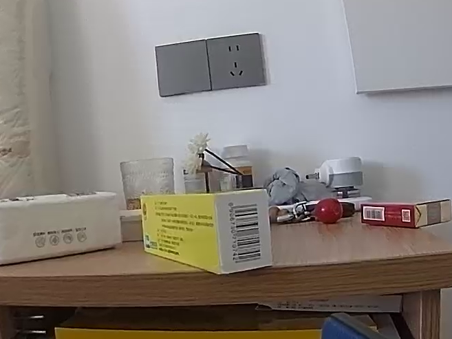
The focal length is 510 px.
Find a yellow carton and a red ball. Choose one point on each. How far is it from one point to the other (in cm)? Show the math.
Yellow carton: pixel (203, 228), depth ≈ 34.7 cm
Red ball: pixel (327, 208), depth ≈ 55.6 cm
Difference across the image ≈ 15.9 cm
Depth difference = 55.6 − 34.7 = 20.9 cm
Distance = √(difference across the image² + depth difference²) = √(15.9² + 20.9²) = 26.3 cm
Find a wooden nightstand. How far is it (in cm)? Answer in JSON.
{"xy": [358, 263], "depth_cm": 32.5}
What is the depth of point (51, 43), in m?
0.88
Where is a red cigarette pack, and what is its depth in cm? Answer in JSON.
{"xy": [402, 212], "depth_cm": 44.6}
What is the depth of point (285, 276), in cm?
33.9
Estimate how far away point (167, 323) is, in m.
0.43
